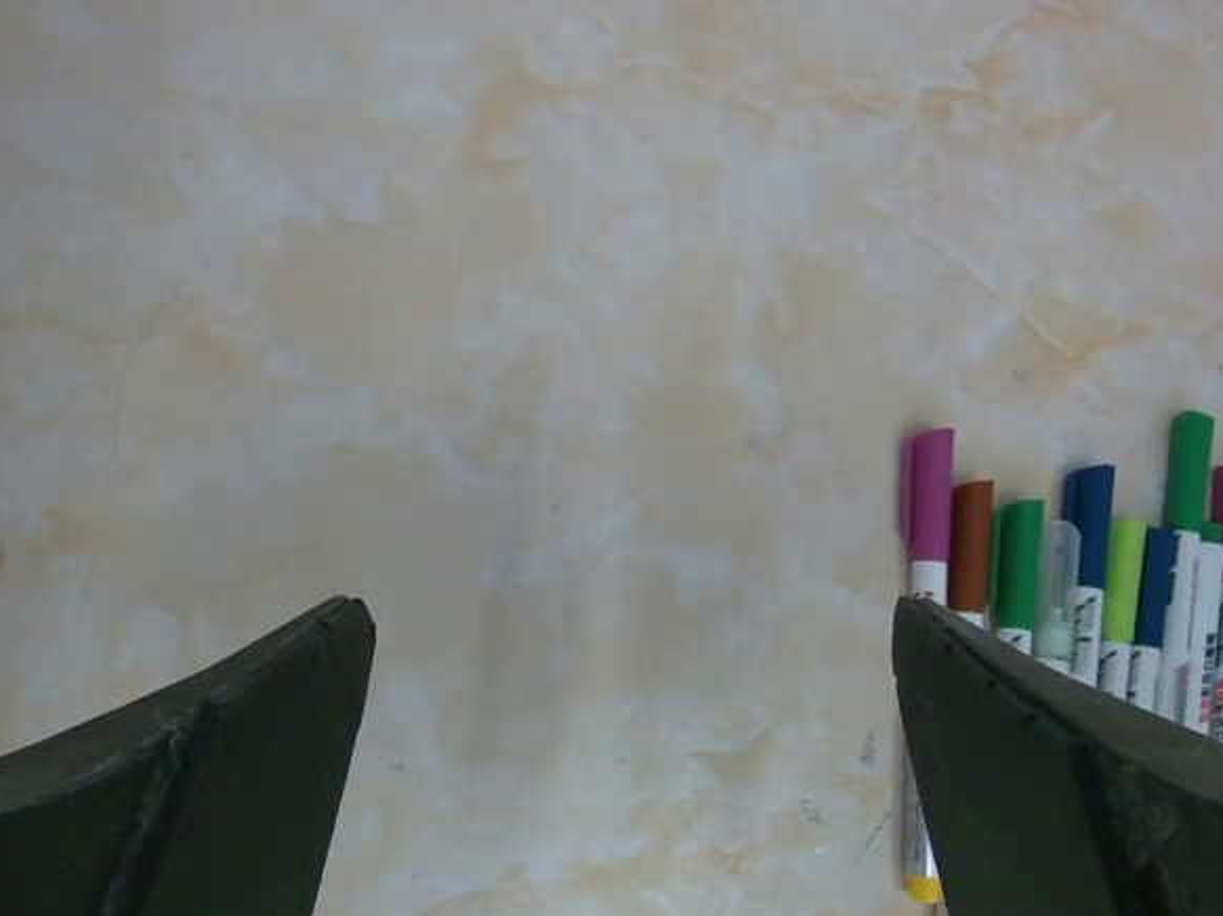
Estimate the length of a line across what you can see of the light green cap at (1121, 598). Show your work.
Actual size ≈ 4.0 cm
Endpoints: (1118, 642), (1129, 518)
Apparent size = √((1129 − 1118)² + (642 − 518)²) = 124 px
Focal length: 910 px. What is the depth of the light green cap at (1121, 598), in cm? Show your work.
Depth = focal length × actual size / apparent size = 910 × 4.0 / 124 = 29.4 cm
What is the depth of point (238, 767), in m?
0.099
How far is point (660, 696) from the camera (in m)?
0.257
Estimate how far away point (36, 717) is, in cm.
21.8
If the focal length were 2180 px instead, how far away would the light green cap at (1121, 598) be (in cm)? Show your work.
Depth = focal length × actual size / apparent size = 2180 × 4.0 / 124 = 70.3 cm
